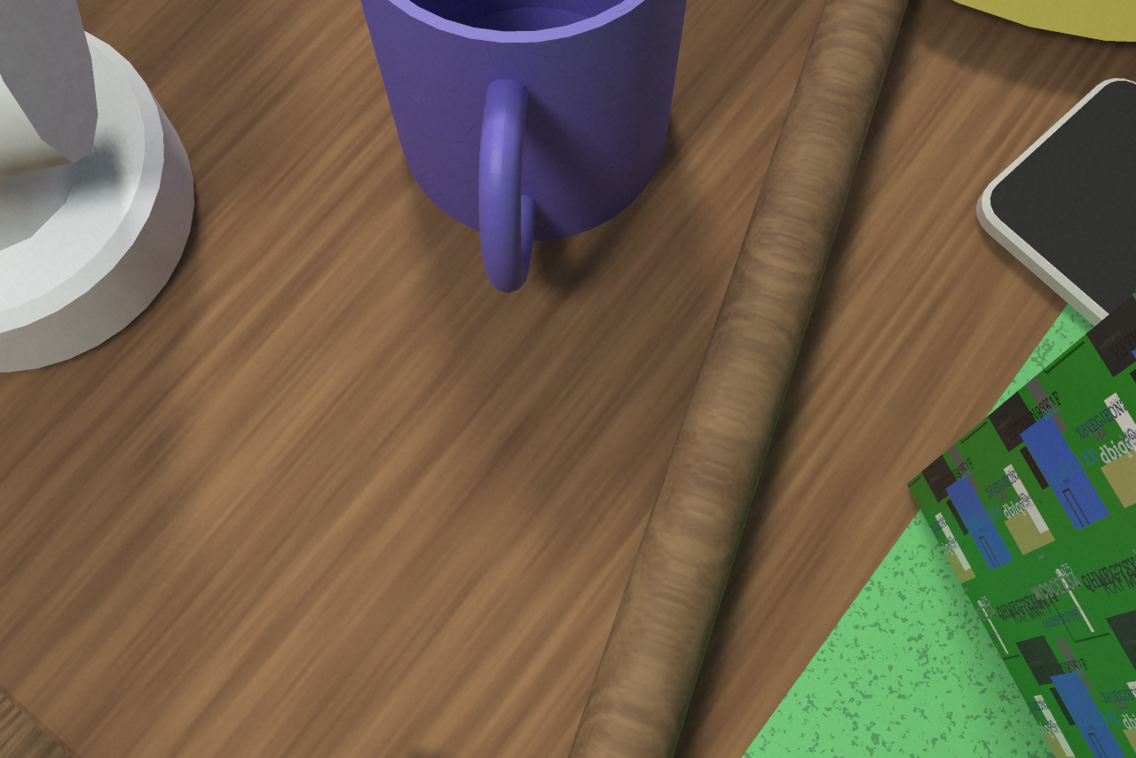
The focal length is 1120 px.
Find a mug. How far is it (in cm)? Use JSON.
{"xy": [564, 95], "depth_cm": 27.2}
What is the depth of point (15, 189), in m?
0.29
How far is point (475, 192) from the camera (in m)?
0.32
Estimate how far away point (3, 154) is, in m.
0.25
